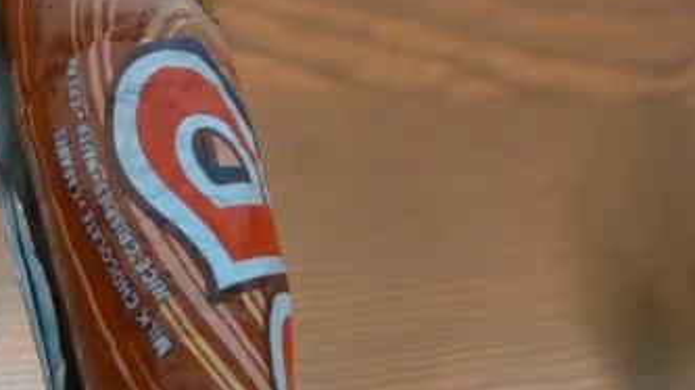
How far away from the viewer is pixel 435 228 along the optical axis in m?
0.344

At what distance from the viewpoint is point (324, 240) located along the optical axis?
30.8 cm

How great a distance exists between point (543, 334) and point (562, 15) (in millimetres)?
172

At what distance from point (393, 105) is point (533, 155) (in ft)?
0.311

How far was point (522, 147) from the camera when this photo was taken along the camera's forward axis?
0.376 meters

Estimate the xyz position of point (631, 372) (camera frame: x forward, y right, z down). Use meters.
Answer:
(0.430, 0.169, 0.108)

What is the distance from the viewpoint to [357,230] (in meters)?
0.318

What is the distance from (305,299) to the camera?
0.991 feet

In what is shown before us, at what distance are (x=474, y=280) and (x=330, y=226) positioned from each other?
0.092 m

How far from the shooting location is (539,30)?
1.252ft

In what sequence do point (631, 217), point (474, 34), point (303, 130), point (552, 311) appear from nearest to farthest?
point (303, 130)
point (474, 34)
point (552, 311)
point (631, 217)

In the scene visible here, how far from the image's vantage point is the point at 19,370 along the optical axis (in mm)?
233

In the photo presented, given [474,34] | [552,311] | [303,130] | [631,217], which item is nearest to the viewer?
[303,130]

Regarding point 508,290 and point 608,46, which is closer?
point 508,290

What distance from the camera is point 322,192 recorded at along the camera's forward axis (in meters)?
0.307

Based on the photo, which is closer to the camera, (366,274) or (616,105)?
(366,274)

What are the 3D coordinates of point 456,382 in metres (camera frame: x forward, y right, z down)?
(0.354, 0.055, 0.097)

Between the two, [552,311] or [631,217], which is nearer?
[552,311]

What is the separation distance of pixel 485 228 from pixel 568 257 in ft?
0.214

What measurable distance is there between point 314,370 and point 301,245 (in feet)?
0.190

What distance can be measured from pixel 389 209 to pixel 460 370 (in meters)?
0.095

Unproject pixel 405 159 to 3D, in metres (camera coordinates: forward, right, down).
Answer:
(0.333, 0.026, -0.016)

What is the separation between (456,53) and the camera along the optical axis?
350 millimetres
